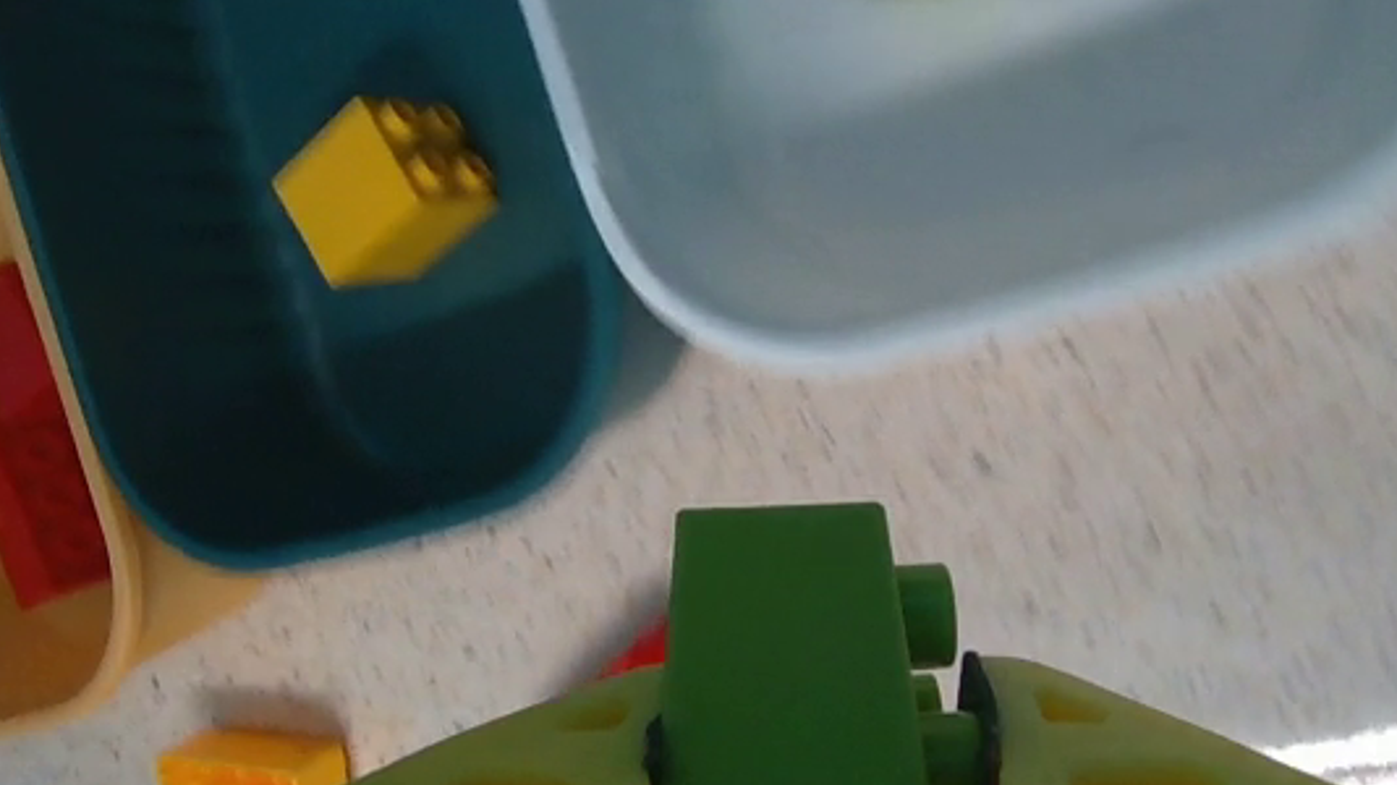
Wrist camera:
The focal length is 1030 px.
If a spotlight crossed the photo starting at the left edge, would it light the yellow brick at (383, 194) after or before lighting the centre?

before

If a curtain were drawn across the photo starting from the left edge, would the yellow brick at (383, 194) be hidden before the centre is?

yes

